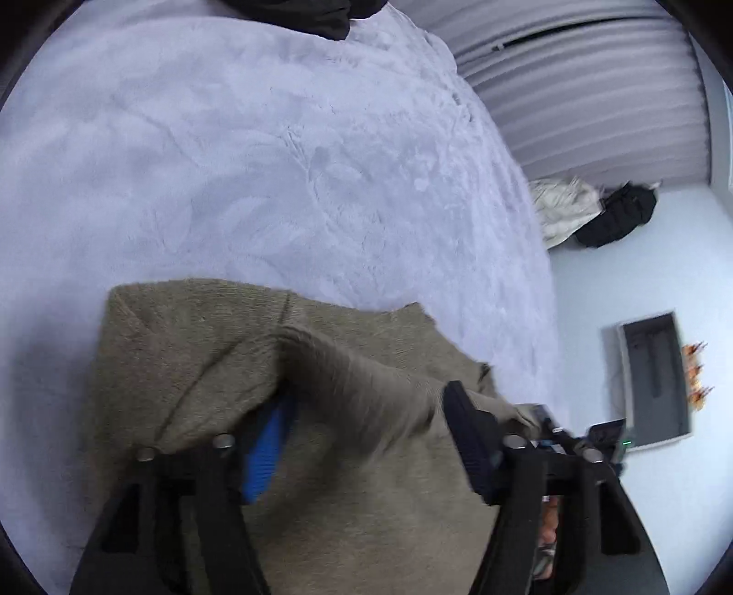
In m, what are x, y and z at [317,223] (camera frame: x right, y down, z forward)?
(-0.029, -0.050, 0.154)

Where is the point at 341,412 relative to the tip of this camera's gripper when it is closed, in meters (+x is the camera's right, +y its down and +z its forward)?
(-0.011, 0.008, -0.018)

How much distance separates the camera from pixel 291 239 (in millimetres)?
140

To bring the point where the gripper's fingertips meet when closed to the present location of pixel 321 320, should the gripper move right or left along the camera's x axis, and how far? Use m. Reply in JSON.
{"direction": "left", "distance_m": 0.022}

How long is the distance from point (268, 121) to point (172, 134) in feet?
0.215

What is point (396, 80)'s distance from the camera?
312 millimetres

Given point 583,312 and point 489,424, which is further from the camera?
point 583,312

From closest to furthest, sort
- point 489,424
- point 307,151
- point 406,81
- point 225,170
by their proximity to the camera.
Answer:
point 489,424
point 225,170
point 307,151
point 406,81

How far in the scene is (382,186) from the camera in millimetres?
202

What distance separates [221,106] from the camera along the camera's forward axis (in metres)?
0.118

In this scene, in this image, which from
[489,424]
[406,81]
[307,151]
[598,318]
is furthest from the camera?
[598,318]

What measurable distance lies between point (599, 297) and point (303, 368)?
193.8 cm

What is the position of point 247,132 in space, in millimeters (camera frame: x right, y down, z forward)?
(-70, -104, 130)

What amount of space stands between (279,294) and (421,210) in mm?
165

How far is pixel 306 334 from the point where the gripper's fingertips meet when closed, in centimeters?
4.0

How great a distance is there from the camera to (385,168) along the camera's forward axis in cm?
20.8

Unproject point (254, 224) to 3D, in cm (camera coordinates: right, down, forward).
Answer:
(-5.6, -4.2, 12.6)

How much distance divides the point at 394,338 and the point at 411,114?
29.4 cm

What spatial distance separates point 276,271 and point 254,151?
0.074 meters

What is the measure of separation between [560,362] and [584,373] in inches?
36.12

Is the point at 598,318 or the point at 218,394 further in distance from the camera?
the point at 598,318

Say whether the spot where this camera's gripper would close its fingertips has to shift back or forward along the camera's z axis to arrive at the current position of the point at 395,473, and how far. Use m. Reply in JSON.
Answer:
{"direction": "forward", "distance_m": 0.022}

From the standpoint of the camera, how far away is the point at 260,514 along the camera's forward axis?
0.300 feet

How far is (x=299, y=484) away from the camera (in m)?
0.111

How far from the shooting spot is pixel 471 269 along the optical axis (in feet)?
0.969

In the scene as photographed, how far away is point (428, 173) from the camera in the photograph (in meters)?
0.262

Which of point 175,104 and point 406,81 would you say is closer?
point 175,104
